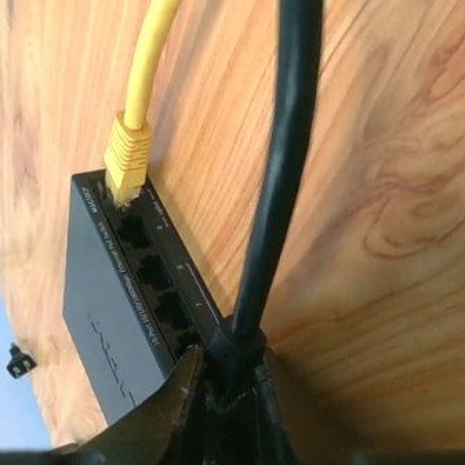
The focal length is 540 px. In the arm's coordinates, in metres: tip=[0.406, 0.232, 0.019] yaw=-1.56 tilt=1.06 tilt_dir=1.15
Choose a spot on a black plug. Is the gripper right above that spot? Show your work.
Black plug: pixel (233, 359)
Where the gripper would land: (261, 357)
Gap right in the picture ~ 0.013 m (as if seen from straight overhead; perspective puts the point's pixel left of the landing spot)
Gap up in the picture ~ 0.014 m
Picture right, in the arm's axes = (cos(yaw), sin(yaw)) = (cos(-1.56), sin(-1.56)) = (0.011, -1.000)
Picture up, in the arm's axes = (-sin(yaw), cos(yaw)) = (1.000, 0.011)
Move = gap right * picture right + gap up * picture up = 0.013 * (0.011, -1.000) + 0.014 * (1.000, 0.011) = (0.014, -0.013) m
New position = tip + move = (0.406, 0.232) + (0.014, -0.013) = (0.420, 0.219) m
Distance to move = sqrt(0.014**2 + (-0.013)**2) = 0.019 m
Lined up (within 0.02 m)? 0.019 < 0.02, so yes
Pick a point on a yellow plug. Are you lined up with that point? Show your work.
Yellow plug: pixel (127, 152)
Where the gripper would land: (261, 357)
Gap right in the picture ~ -0.051 m
Gap up in the picture ~ 0.051 m
Picture right, in the arm's axes = (cos(yaw), sin(yaw)) = (cos(-1.56), sin(-1.56)) = (0.011, -1.000)
Picture up, in the arm's axes = (-sin(yaw), cos(yaw)) = (1.000, 0.011)
Move = gap right * picture right + gap up * picture up = -0.051 * (0.011, -1.000) + 0.051 * (1.000, 0.011) = (0.050, 0.052) m
New position = tip + move = (0.406, 0.232) + (0.050, 0.052) = (0.456, 0.284) m
Distance to move = sqrt(0.050**2 + 0.052**2) = 0.072 m
Lined up (within 0.02 m)? 0.072 >= 0.02, so no
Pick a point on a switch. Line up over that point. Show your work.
Switch: pixel (109, 318)
Where the gripper would land: (261, 357)
Gap right in the picture ~ -0.058 m
Gap up in the picture ~ -0.007 m (as if seen from straight overhead; perspective puts the point's pixel above the landing spot)
Picture right, in the arm's axes = (cos(yaw), sin(yaw)) = (cos(-1.56), sin(-1.56)) = (0.011, -1.000)
Picture up, in the arm's axes = (-sin(yaw), cos(yaw)) = (1.000, 0.011)
Move = gap right * picture right + gap up * picture up = -0.058 * (0.011, -1.000) + (-0.007) * (1.000, 0.011) = (-0.008, 0.058) m
New position = tip + move = (0.406, 0.232) + (-0.008, 0.058) = (0.398, 0.290) m
Distance to move = sqrt((-0.008)**2 + 0.058**2) = 0.059 m
Already lined up (within 0.02 m)? 0.059 >= 0.02, so no
